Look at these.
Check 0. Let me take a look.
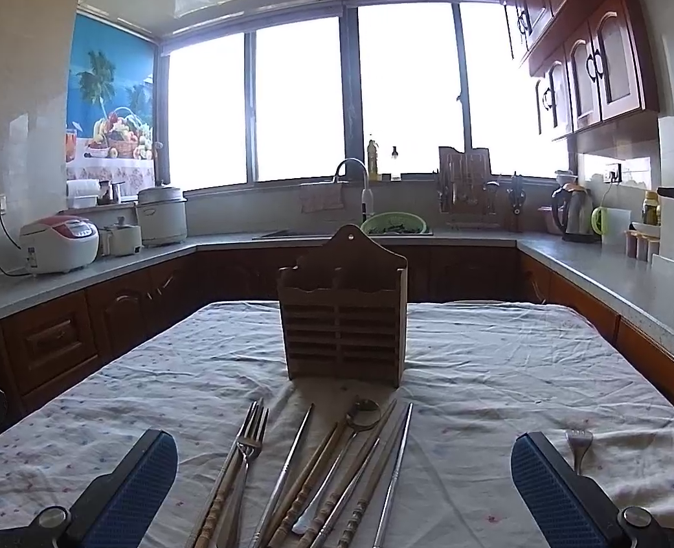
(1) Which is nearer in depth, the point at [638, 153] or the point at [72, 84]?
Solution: It looks like the point at [638, 153] is nearer.
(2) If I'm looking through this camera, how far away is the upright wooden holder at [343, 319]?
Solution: It's roughly 0.46 m from the lens.
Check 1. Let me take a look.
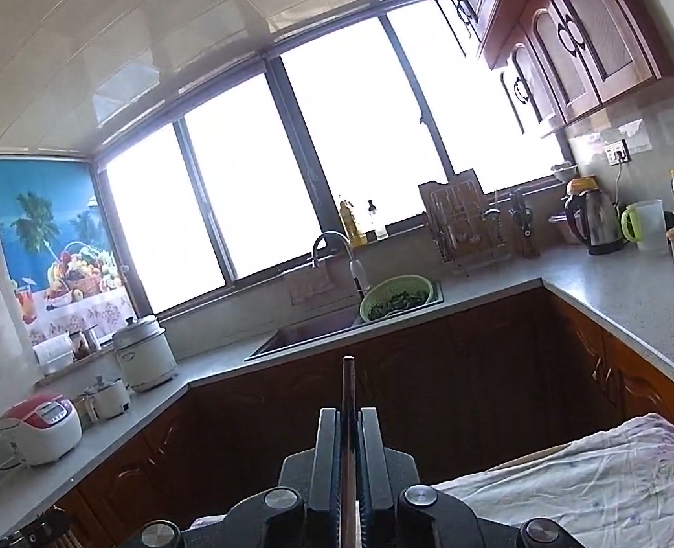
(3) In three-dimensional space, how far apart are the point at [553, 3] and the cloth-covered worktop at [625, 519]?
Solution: It's about 1.23 m.
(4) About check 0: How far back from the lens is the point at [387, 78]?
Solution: 2.23 m from the camera.
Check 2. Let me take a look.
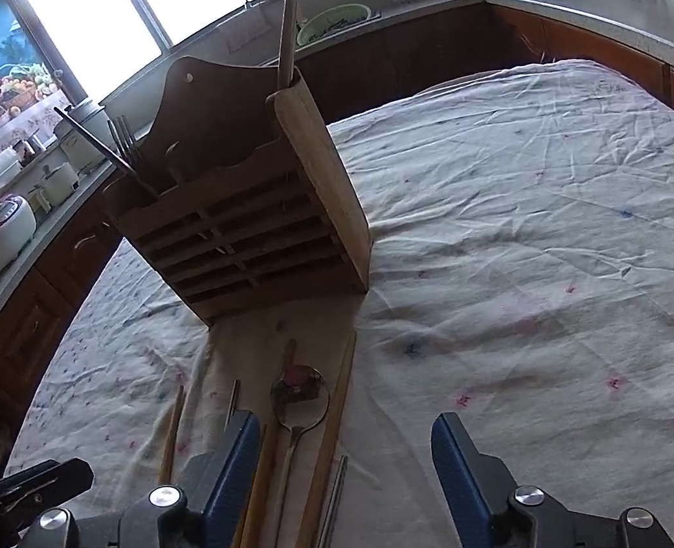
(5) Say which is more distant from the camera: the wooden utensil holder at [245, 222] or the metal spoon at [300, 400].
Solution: The wooden utensil holder, by depth.
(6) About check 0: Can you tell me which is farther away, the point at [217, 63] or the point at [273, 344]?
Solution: The point at [217, 63] lies farther out.
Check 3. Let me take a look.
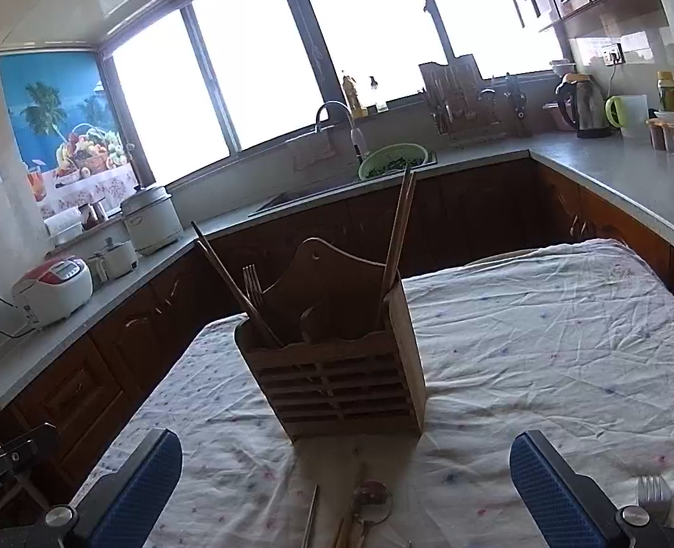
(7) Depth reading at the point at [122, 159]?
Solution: Approximately 2.27 m.
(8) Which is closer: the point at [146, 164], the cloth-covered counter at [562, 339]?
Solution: The closer one is the cloth-covered counter at [562, 339].
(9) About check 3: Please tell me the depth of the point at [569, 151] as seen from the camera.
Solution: Somewhere near 1.07 m.
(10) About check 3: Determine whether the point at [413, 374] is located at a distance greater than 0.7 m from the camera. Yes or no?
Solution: No.
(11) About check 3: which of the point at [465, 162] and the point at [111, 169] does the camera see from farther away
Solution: That's the point at [111, 169].
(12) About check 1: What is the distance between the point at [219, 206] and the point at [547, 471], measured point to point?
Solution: roughly 2.17 m
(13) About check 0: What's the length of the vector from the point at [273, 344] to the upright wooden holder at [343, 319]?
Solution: About 0.19 m.
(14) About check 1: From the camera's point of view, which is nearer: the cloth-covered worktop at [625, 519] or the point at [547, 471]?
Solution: Closer: the cloth-covered worktop at [625, 519]
